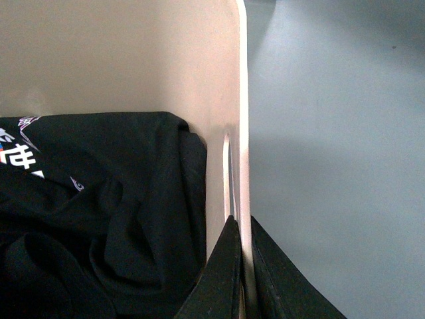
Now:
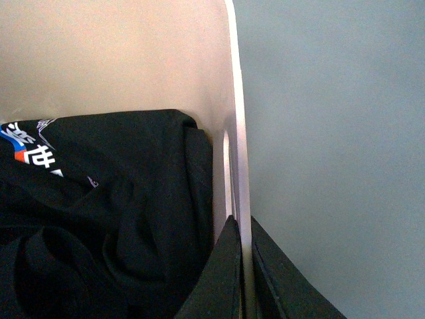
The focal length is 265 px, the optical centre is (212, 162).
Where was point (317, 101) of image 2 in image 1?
[291, 148]
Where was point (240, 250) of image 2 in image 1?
on the gripper
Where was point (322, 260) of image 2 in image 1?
hidden
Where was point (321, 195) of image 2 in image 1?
[290, 233]
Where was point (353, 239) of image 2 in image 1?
[316, 274]
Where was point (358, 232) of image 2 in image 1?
[321, 267]
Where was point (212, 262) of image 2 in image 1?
on the gripper
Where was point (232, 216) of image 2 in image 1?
on the gripper
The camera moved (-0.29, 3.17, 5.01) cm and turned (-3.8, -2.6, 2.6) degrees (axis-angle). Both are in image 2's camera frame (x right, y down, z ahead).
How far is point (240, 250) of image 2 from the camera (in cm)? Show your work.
Same point in image 1: it moves with the camera, so can't triangulate
Estimated depth ≈ 8.0 cm
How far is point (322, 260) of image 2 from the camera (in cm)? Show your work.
Same point in image 1: hidden, so can't triangulate
Estimated depth ≈ 32.0 cm
